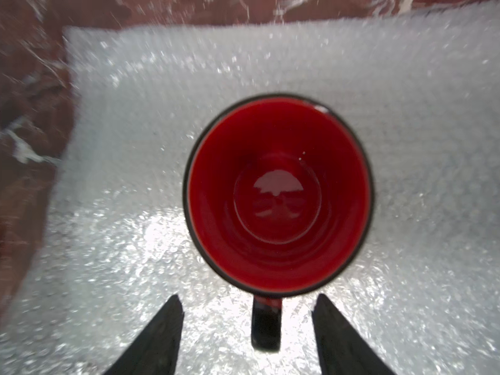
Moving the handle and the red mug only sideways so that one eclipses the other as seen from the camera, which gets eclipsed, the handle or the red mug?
The red mug
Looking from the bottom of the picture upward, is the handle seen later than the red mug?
No
